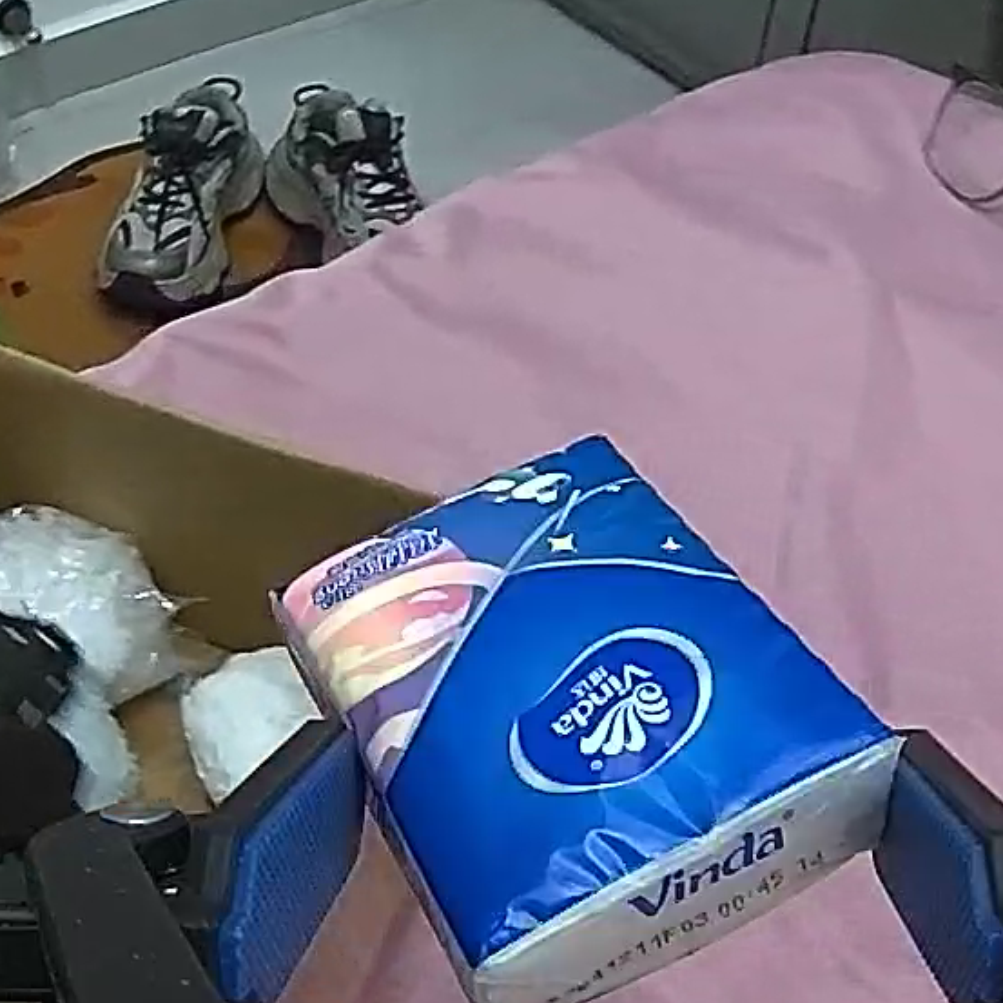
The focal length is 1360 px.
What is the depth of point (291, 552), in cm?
32.9
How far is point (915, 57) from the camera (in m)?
1.300
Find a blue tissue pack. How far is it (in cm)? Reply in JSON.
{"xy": [603, 748], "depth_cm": 12.9}
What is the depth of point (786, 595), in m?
0.411
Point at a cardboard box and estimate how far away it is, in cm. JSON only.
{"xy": [220, 510], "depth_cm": 32.8}
